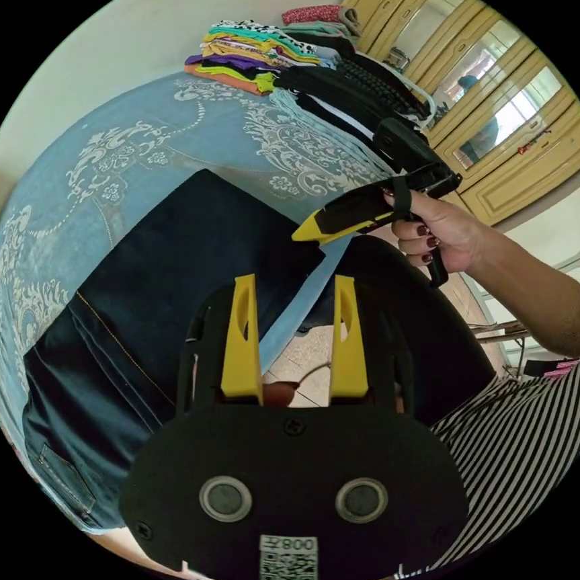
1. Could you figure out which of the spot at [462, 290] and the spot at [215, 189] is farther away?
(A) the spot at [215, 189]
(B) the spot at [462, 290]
(B) the spot at [462, 290]
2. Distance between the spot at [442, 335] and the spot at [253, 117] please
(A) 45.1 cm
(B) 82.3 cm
(B) 82.3 cm
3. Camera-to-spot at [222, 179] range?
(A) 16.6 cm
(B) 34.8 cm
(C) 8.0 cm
(B) 34.8 cm
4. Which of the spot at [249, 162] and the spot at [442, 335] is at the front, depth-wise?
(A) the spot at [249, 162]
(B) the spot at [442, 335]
(B) the spot at [442, 335]
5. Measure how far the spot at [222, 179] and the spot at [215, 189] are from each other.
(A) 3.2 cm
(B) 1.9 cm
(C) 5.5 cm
(A) 3.2 cm
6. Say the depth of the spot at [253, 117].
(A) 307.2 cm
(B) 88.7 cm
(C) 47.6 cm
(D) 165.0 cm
(C) 47.6 cm
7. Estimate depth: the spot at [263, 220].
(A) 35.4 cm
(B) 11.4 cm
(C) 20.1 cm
(A) 35.4 cm
